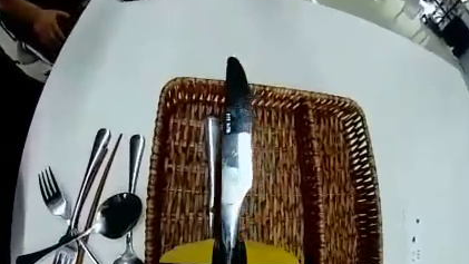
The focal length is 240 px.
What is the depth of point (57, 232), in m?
0.206
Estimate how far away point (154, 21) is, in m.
0.351
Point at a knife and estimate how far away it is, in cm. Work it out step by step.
Position in the image: (236, 177)
Opposite edges: (221, 178), (252, 178)
Apparent size = 252 - 221 = 31 px
Actual size ≈ 1.7 cm
Depth = focal length * actual size / apparent size = 240 * 1.7 / 31 = 13.2 cm
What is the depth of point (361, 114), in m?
0.271
